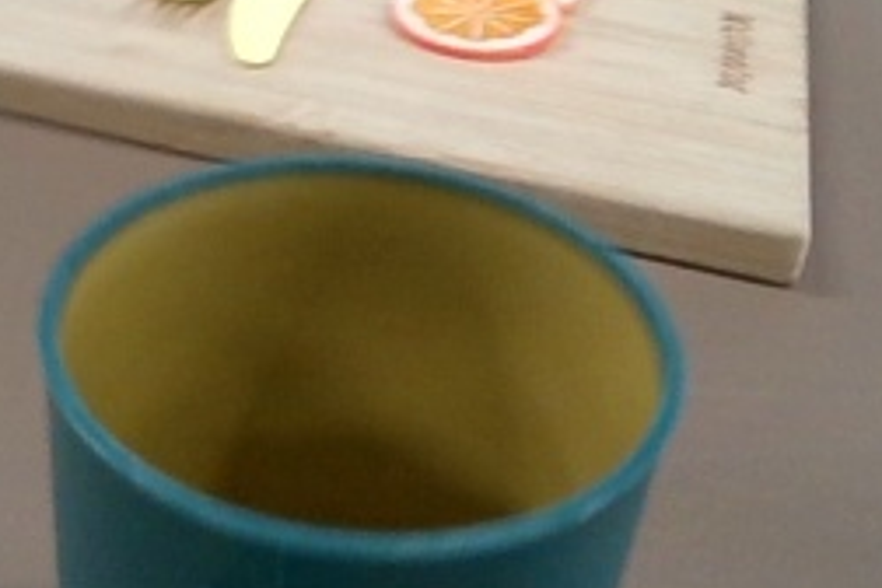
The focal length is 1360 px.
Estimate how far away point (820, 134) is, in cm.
44.4
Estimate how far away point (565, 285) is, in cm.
19.3
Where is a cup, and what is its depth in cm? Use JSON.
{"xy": [362, 558], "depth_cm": 14.3}
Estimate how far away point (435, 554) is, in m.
0.144
